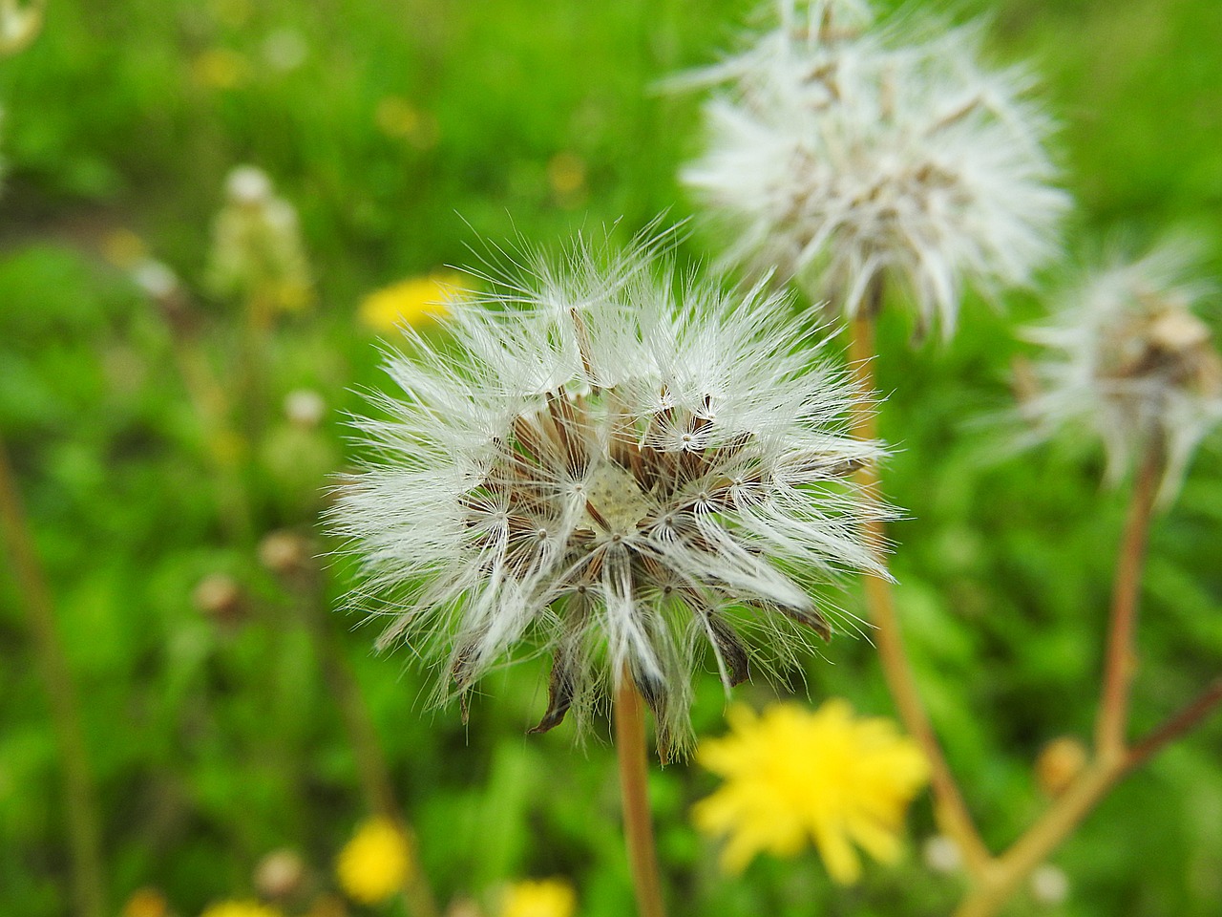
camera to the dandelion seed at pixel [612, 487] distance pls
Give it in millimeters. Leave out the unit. 62
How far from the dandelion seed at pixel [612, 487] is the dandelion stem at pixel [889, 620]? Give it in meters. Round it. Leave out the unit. 0.03
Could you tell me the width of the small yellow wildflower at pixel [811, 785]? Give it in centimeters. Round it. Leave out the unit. 2
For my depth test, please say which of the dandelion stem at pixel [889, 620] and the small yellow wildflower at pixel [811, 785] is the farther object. small yellow wildflower
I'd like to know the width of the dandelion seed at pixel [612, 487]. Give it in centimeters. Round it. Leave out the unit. 3
